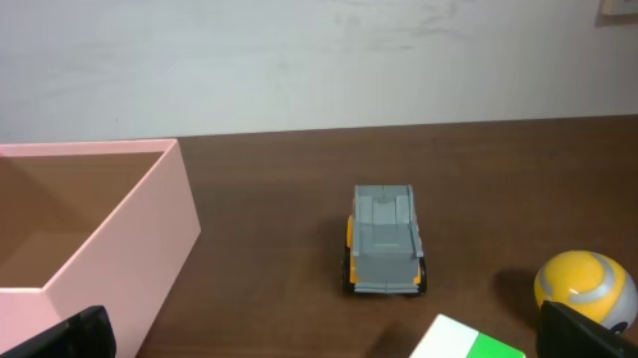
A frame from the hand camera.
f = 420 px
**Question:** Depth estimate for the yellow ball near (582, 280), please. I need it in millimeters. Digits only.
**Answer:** 261

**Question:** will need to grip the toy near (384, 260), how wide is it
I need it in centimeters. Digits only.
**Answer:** 5.1

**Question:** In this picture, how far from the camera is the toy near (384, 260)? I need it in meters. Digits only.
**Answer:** 0.286

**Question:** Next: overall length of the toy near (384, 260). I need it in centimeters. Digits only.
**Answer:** 8.0

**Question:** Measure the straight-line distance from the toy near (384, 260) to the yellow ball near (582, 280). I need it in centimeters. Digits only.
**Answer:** 12.5

